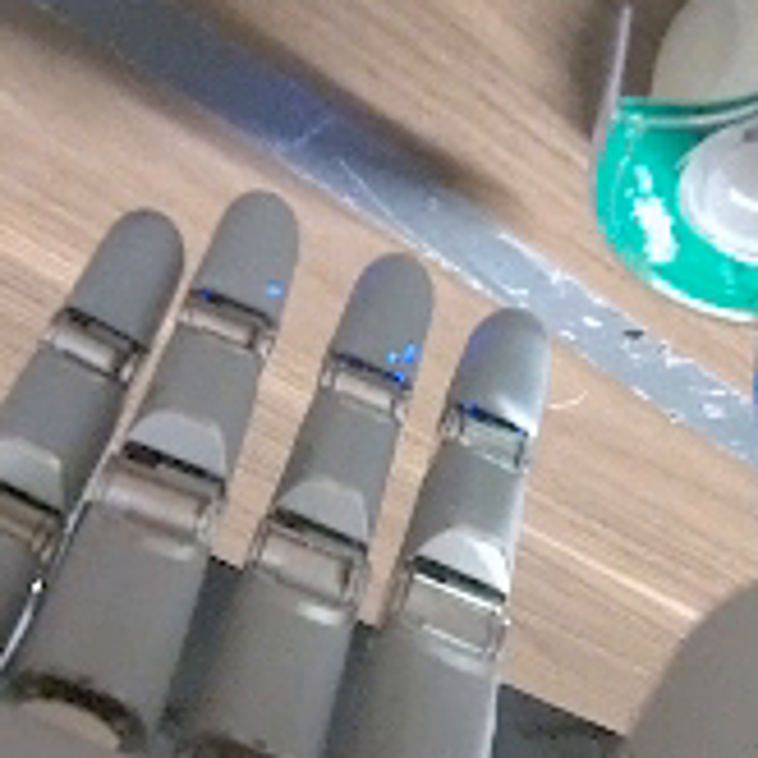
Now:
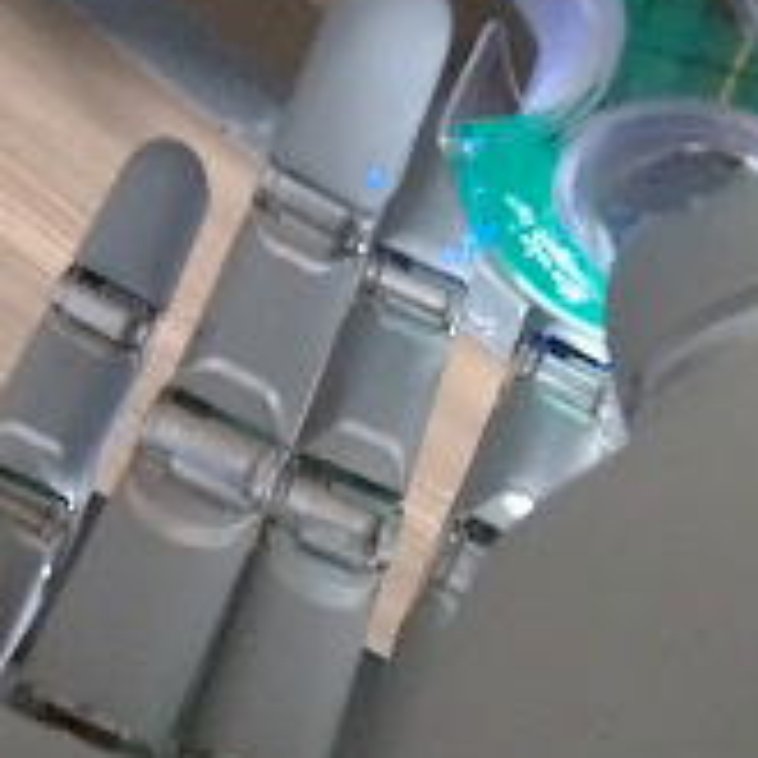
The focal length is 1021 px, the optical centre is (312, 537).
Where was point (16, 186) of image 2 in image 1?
[70, 233]
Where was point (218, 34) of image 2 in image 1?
[258, 64]
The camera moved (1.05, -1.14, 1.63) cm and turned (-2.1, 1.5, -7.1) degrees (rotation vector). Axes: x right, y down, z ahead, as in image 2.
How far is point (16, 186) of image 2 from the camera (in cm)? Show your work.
Same point in image 1: (70, 233)
Lens distortion: small, but non-square pixels can throw off triangulation
Depth by eye ≈ 22.3 cm
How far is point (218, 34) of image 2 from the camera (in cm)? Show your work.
Same point in image 1: (258, 64)
Lens distortion: small, but non-square pixels can throw off triangulation
Depth by eye ≈ 15.6 cm
